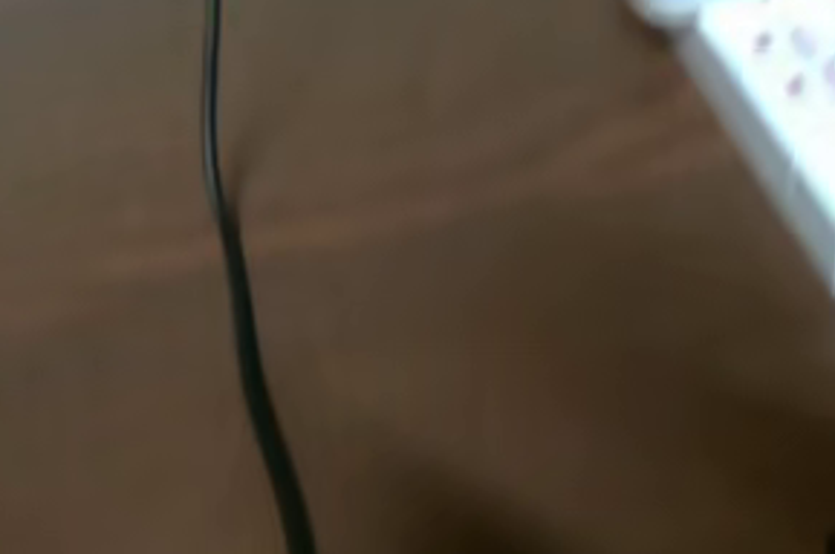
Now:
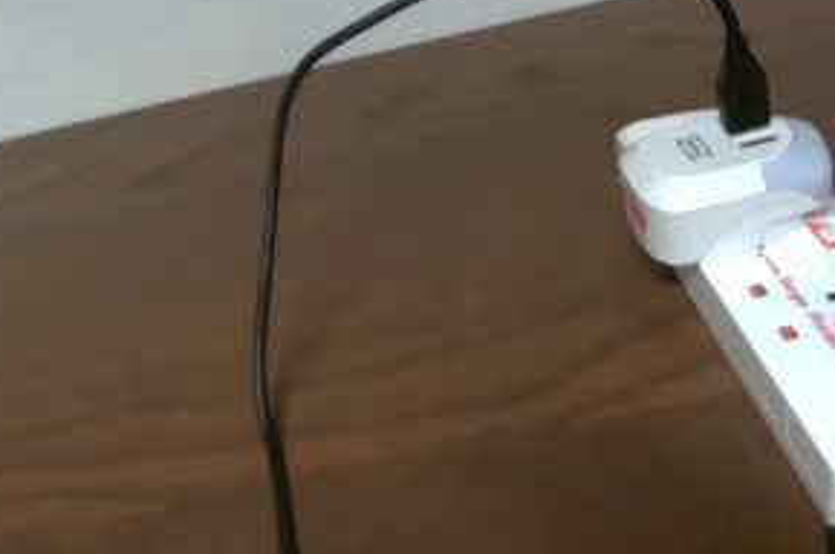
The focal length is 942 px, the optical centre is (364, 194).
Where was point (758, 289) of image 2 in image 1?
[763, 40]
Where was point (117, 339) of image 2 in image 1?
[59, 132]
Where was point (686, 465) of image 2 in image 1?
[677, 234]
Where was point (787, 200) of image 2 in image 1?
out of view
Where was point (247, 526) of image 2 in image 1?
[201, 317]
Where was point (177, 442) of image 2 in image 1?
[126, 236]
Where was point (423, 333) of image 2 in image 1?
[390, 110]
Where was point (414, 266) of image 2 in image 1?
[380, 41]
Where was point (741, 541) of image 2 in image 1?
[736, 309]
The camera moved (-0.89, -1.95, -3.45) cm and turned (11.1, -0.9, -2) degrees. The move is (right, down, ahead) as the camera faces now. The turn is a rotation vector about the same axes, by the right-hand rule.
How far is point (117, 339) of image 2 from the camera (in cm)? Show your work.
Match in image 1: (59, 132)
Lens distortion: small
With the camera's turn undone = (59, 132) rotated by (-11.1, 0.9, 2) degrees = (73, 305)
Disparity in x = 73 - 117 = -44 px
Pixels from centre = 73 - 364 = -291 px
Depth = (focal length * move right - pixels from centre * move ahead) / disparity = (942 * (-0.89) - (-291) * (-3.45)) / (-44) = (-838.38 - 1003.95) / (-44) = -1842.33 / (-44) = 41.9 cm
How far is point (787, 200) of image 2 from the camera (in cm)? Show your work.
Match in image 1: out of view, so can't triangulate
Depth by eye ≈ 32.6 cm
